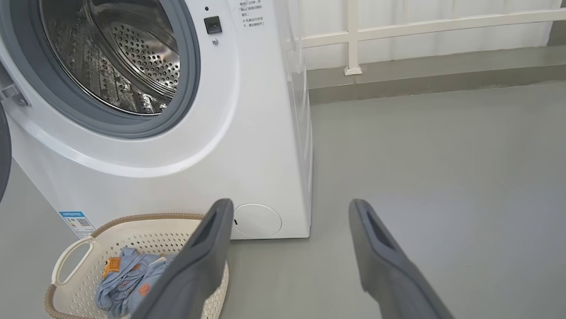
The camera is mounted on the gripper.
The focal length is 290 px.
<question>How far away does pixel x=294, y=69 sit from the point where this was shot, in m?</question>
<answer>0.480 m</answer>
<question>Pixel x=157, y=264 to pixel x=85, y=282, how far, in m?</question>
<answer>0.127 m</answer>
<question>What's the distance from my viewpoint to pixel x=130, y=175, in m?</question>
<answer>0.542 m</answer>
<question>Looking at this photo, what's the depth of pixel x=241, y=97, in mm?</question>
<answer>432 mm</answer>
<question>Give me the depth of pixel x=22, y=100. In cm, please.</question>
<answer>48.8 cm</answer>
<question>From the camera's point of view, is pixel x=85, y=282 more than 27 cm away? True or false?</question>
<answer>true</answer>
